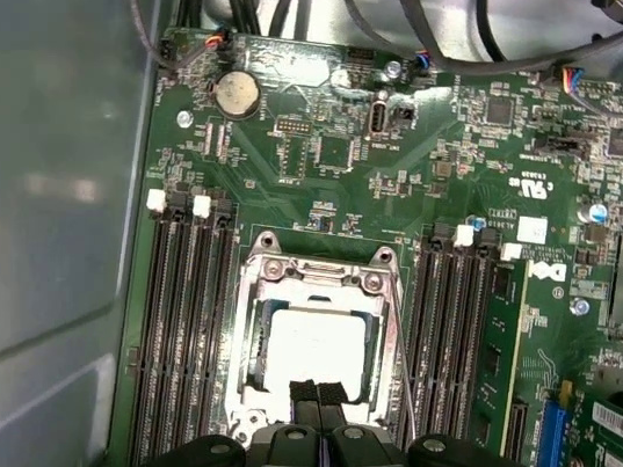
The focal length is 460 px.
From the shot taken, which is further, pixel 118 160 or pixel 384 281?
pixel 384 281

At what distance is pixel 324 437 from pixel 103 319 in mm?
123

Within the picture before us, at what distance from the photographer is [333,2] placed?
22.8cm

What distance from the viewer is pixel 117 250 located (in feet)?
0.667

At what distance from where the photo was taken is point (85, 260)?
173 millimetres

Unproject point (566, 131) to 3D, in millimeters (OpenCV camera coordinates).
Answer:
(119, -48, 218)

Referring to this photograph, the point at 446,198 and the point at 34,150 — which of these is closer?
the point at 34,150

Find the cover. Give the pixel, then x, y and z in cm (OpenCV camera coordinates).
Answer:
(319, 274), at (0.3, 1.8, 21.1)

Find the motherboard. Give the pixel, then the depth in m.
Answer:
(299,135), 0.215 m

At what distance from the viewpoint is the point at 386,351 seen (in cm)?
21.6

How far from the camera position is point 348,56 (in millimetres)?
212

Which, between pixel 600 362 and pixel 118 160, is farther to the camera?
pixel 600 362

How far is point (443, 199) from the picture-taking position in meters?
0.217

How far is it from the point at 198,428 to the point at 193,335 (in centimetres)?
4.4

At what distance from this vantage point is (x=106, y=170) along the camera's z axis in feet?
0.592

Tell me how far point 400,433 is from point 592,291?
0.112 m

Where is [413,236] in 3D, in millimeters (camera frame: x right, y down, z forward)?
(47, 2, 217)

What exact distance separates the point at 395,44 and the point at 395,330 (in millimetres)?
140

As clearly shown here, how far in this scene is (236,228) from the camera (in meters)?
0.215
